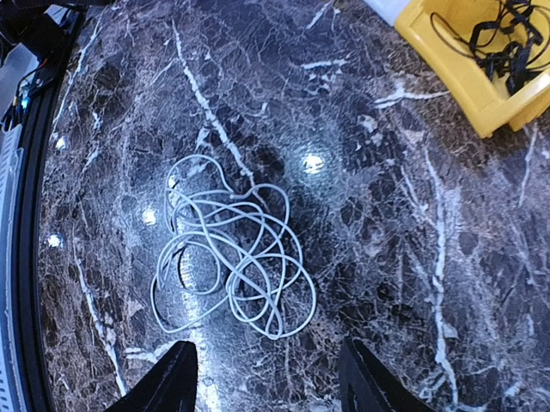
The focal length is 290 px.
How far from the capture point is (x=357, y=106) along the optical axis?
210 millimetres

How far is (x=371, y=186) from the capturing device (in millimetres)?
190

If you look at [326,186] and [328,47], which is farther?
[328,47]

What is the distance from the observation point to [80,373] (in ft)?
0.623

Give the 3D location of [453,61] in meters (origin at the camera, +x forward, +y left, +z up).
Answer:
(0.161, -0.131, 0.102)

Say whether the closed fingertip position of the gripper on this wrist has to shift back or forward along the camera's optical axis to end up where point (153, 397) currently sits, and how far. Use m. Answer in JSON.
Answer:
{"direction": "back", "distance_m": 0.034}

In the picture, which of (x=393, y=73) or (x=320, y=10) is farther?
(x=320, y=10)

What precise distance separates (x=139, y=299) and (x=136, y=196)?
0.084 metres

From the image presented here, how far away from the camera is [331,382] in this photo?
0.157 metres

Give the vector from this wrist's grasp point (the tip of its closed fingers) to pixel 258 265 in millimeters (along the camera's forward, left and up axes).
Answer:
(96, 6, 14)

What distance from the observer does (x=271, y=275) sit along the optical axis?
186 millimetres

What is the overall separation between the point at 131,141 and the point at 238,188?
0.120 metres

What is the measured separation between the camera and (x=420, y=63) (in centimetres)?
21.1

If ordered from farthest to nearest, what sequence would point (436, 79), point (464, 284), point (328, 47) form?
point (328, 47)
point (436, 79)
point (464, 284)

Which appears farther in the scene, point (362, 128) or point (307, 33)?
point (307, 33)

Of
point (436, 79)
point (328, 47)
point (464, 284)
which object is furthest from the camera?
point (328, 47)

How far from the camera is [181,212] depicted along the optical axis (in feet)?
0.701

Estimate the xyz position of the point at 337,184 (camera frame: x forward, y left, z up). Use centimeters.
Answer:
(19.6, -4.8, 1.5)

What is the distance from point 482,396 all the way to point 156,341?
0.757 ft

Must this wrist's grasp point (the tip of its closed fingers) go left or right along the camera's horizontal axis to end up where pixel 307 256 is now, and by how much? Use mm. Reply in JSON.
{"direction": "right", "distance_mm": 25}

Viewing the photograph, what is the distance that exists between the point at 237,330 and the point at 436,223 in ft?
0.488

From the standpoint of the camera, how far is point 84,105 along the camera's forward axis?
0.286 m

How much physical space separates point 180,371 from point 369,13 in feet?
1.056

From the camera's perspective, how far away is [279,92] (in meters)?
0.229

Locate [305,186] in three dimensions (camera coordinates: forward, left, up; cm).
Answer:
(20.0, -2.6, 1.4)

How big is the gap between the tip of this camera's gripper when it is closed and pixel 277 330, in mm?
85

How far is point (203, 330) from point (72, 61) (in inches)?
16.28
